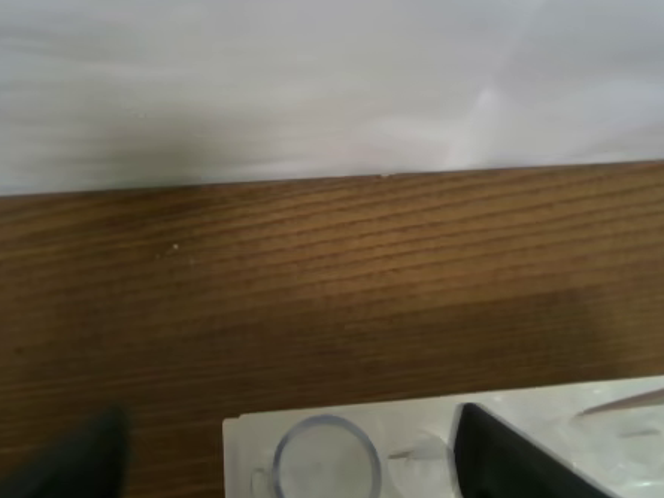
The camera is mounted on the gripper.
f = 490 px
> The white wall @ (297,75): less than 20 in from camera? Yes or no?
Yes.
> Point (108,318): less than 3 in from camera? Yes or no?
No.
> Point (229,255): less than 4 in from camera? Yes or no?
No.
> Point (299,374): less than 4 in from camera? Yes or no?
No.
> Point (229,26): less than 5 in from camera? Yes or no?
No.
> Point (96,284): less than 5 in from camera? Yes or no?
No.
